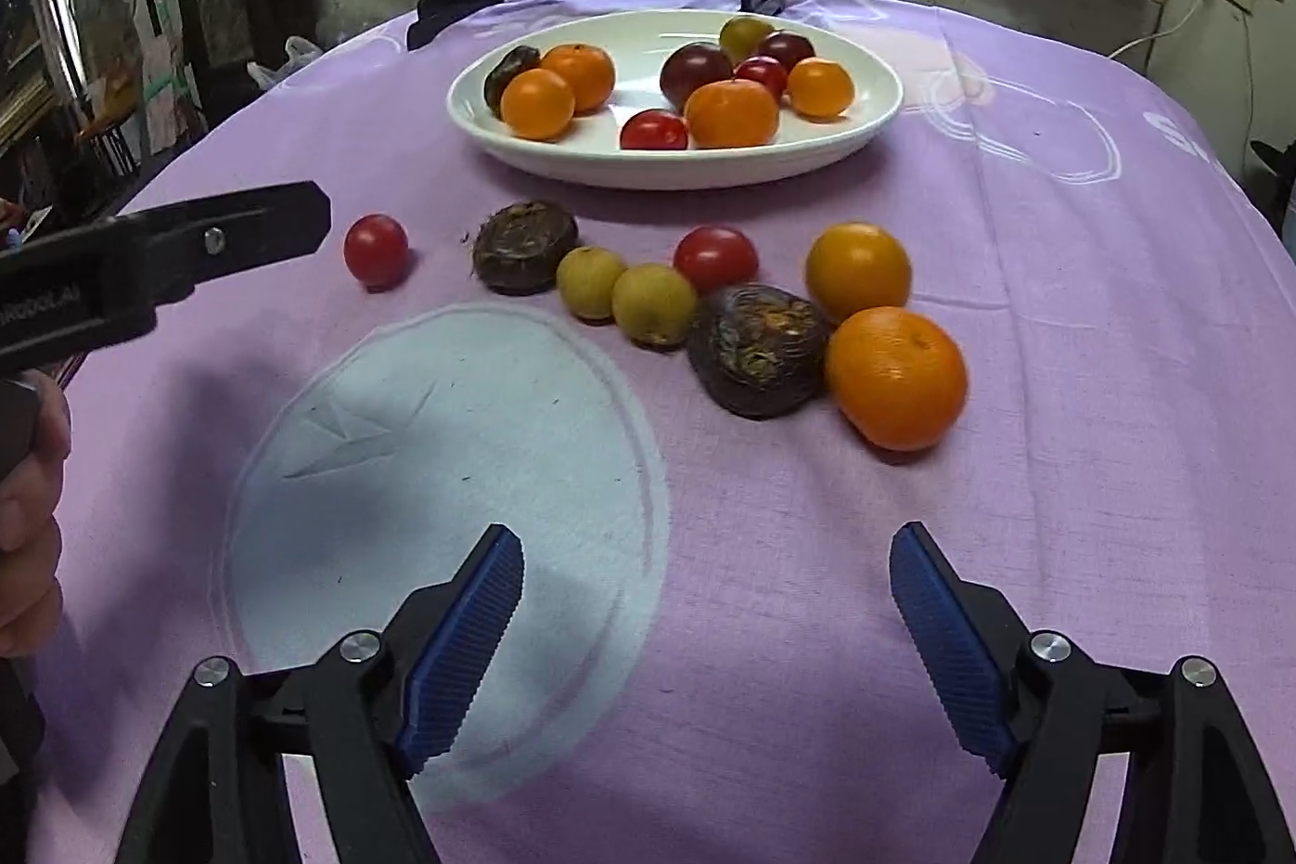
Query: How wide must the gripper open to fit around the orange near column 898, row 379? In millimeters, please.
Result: Something like 42 millimeters.
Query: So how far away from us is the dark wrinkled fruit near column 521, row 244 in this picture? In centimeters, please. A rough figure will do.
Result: Estimated at 20 centimeters.
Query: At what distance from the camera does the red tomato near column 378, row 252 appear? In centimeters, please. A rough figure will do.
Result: The red tomato near column 378, row 252 sits about 20 centimeters away.
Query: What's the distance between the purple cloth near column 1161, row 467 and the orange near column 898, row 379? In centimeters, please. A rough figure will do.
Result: About 12 centimeters, straight-line.
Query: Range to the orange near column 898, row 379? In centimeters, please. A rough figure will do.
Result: That's 15 centimeters.
